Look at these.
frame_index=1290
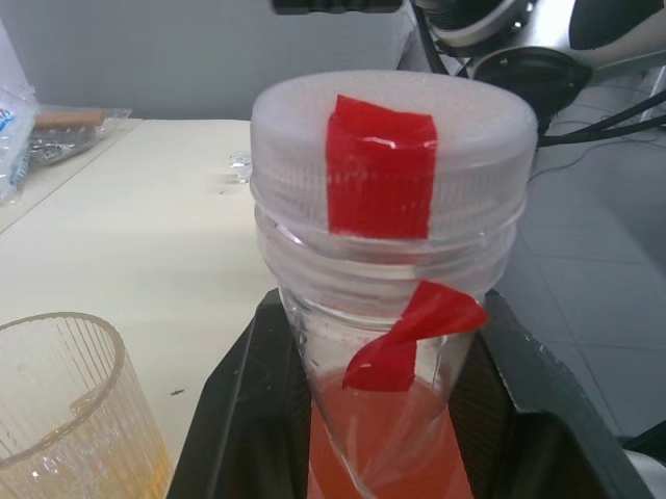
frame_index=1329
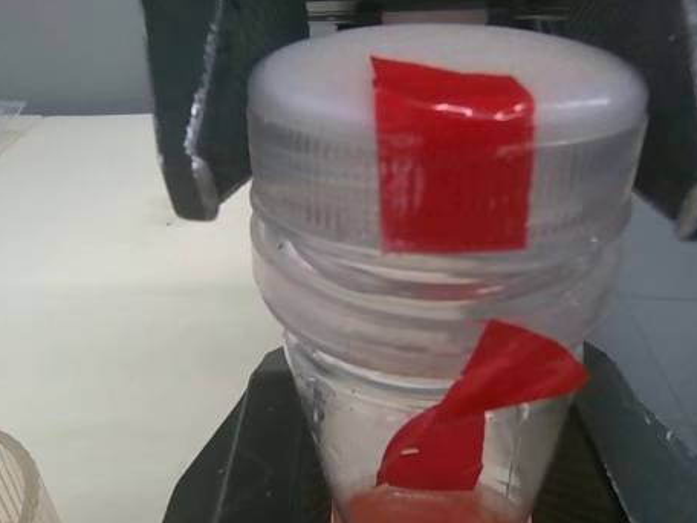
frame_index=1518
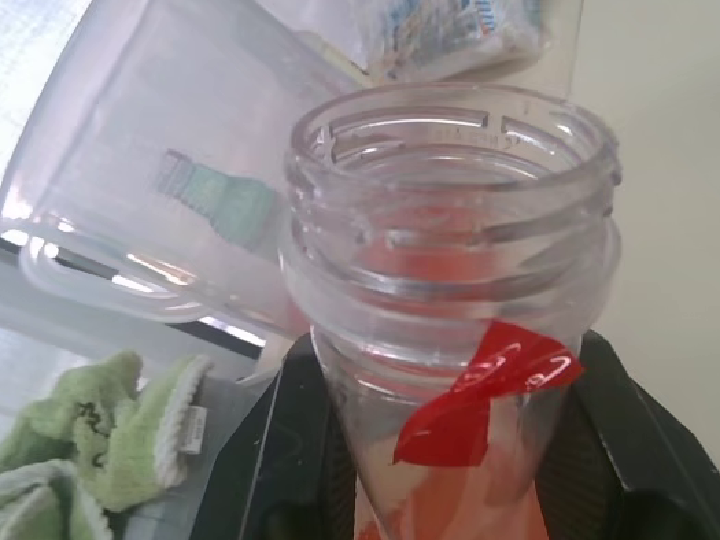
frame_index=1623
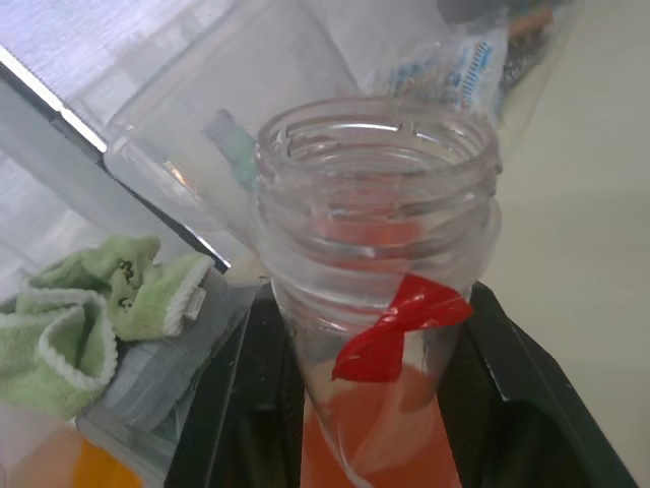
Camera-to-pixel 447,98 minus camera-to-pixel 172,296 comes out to 7.4 inches.
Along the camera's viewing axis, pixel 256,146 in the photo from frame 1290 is 2.4 inches out.
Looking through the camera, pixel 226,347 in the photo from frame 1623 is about 2.6 inches away.
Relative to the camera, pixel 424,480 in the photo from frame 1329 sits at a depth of 2.5 inches.
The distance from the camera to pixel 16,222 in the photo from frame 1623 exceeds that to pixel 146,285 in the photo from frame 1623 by 11.6 inches.
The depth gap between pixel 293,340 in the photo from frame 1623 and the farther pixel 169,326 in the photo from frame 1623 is 7.8 inches.
